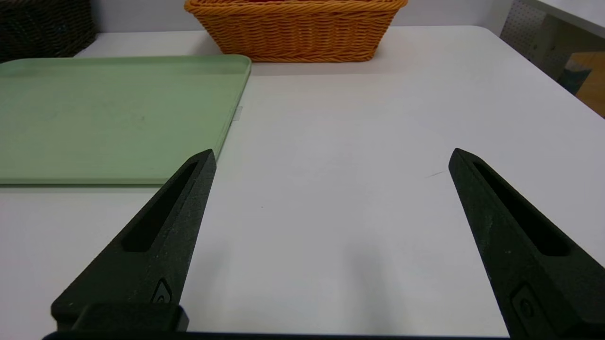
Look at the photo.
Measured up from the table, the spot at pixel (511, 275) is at 111 mm.
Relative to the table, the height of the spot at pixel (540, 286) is 118 mm.
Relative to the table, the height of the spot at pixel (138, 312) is 129 mm.
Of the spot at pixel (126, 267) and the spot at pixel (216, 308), the spot at pixel (216, 308) is lower.
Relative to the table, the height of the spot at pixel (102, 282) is 127 mm.
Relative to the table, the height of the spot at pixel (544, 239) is 117 mm.
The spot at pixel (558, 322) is 118 mm above the table.
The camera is 185 mm above the table.
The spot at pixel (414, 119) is 0 mm above the table.
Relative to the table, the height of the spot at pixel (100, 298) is 128 mm.
